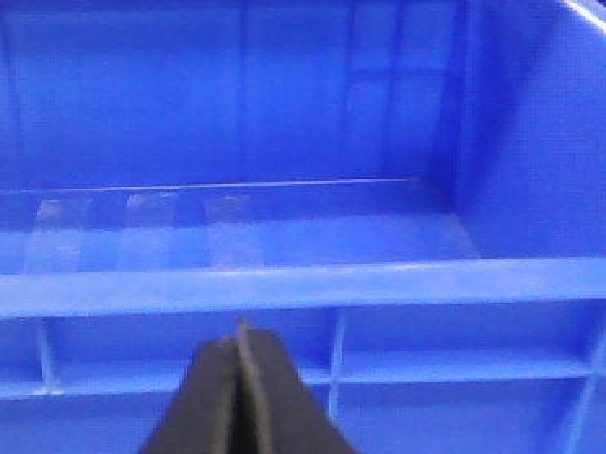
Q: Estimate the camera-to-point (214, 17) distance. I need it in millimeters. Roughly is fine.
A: 424 millimeters
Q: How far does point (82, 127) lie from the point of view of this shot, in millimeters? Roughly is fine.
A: 447 millimeters
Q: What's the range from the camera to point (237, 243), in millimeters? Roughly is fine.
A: 438 millimeters
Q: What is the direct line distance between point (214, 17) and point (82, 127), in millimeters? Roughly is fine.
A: 100 millimeters
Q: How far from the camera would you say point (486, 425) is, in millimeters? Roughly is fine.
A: 212 millimeters
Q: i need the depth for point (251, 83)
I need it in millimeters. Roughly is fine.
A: 449 millimeters
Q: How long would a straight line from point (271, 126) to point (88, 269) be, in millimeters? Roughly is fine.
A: 134 millimeters
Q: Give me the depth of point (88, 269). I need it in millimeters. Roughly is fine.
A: 414 millimeters
